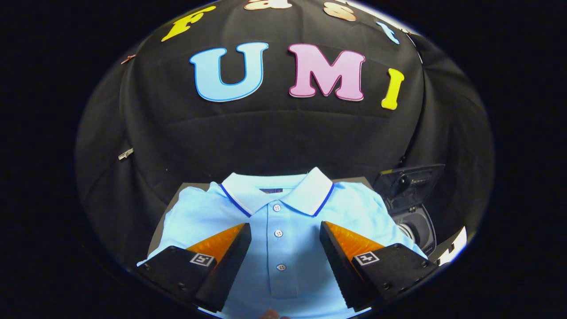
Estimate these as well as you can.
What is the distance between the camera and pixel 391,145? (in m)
0.764 metres or so.
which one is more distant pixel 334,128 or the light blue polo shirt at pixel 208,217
Pixel 334,128.
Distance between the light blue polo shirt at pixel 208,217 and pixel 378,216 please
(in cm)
Roughly 23.1 centimetres.
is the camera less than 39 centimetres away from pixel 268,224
yes
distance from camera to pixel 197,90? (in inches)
Depth: 17.6 inches.
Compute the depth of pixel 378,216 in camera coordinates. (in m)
Roughly 0.157 metres from the viewpoint.
